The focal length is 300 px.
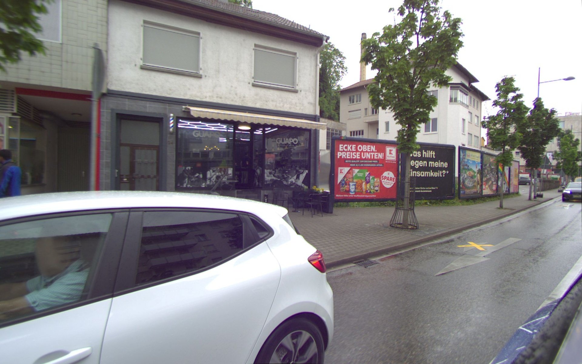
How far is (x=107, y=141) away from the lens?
31.6 ft

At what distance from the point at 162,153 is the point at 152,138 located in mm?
635

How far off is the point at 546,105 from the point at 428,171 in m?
13.1

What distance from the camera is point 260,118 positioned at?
10.1 metres

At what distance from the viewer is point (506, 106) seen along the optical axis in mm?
15071

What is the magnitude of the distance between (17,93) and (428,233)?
41.5 ft

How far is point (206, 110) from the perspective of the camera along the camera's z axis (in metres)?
9.31

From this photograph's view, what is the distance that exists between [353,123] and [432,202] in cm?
4537

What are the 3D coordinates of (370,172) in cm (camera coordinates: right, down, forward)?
(389, -27, 1402)

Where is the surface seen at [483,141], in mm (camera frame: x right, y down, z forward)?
(42992, -7810, 65821)

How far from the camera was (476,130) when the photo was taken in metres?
60.6

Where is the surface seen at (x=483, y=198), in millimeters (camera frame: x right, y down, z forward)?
(12428, 1219, 19003)

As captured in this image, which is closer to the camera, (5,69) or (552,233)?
(5,69)

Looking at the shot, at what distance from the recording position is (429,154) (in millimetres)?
15371

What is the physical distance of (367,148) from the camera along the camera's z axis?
13932mm

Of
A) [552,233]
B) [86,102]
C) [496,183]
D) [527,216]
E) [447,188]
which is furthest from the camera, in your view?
[496,183]

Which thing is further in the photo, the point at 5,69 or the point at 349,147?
the point at 349,147

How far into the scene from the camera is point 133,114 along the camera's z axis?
32.9 ft

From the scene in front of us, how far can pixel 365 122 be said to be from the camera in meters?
57.4

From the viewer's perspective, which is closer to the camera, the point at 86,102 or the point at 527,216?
the point at 86,102

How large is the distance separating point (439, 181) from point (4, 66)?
1655 cm

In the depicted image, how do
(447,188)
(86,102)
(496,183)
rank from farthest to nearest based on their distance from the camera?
1. (496,183)
2. (447,188)
3. (86,102)

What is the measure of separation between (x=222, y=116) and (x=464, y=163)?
13.8 m
